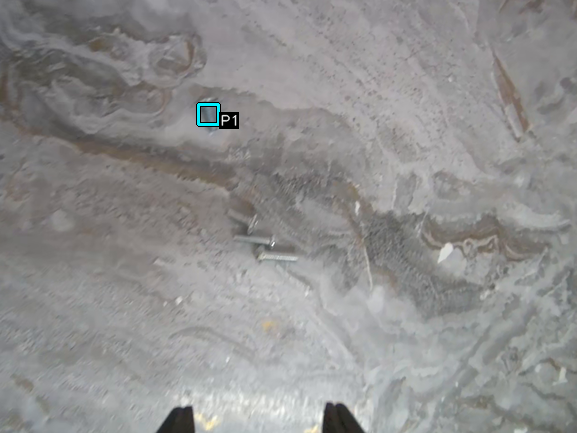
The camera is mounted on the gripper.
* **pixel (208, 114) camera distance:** 159 mm
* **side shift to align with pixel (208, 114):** 25 mm left
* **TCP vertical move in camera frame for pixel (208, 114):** Up
